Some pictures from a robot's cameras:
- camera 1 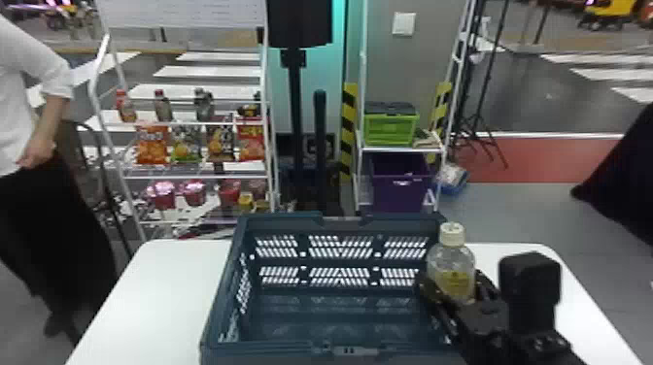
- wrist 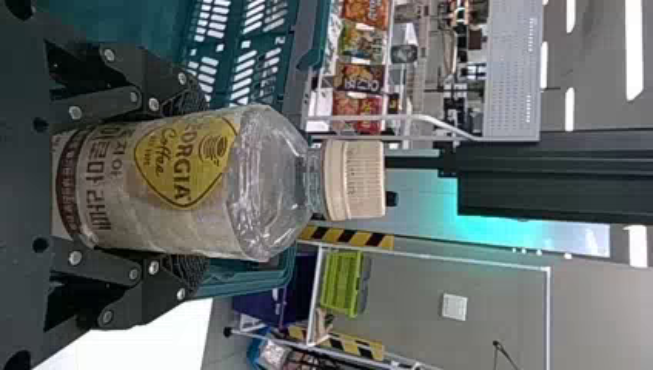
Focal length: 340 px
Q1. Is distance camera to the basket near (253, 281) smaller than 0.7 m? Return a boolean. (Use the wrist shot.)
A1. true

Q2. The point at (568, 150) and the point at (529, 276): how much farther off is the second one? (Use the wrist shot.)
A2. 0.57 m

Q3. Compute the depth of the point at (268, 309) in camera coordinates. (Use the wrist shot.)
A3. 1.62 m

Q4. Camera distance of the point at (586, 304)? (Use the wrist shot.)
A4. 1.61 m

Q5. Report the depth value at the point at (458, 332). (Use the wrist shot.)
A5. 1.81 m

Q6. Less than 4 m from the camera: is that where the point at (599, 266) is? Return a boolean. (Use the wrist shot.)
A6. true

